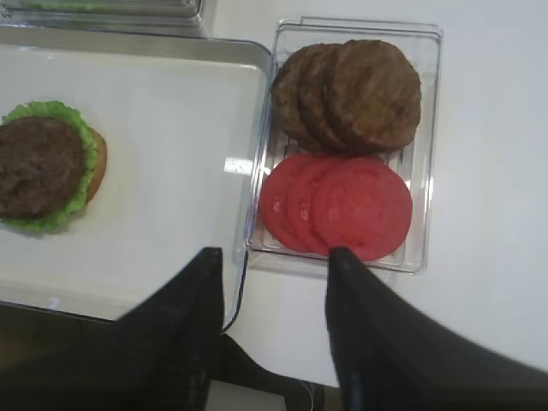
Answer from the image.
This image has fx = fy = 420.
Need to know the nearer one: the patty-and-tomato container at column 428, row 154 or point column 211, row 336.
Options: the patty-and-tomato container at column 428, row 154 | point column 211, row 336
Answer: point column 211, row 336
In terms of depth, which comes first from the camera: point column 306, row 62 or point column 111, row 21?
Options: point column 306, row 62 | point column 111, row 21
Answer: point column 306, row 62
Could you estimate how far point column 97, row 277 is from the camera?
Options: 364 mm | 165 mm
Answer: 364 mm
